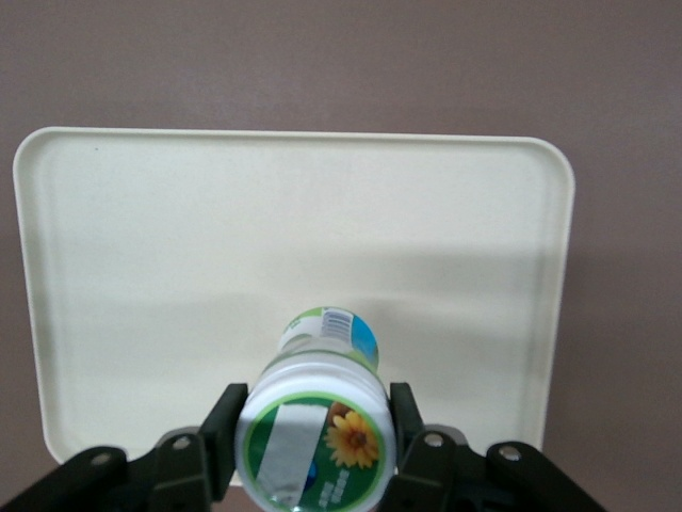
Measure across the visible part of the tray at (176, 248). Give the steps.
True size ≈ 39.0 cm
Edge pixels: (28, 294), (559, 294)
Size in the image = 559 - 28 = 531 px
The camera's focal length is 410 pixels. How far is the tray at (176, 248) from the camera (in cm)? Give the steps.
Depth = focal length * true size / size in the image = 410 * 39.0 / 531 = 30.1 cm
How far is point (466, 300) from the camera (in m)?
0.296
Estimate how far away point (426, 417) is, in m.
0.314
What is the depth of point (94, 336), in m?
0.315
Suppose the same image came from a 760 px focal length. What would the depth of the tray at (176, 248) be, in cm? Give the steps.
Depth = focal length * true size / size in the image = 760 * 39.0 / 531 = 55.8 cm
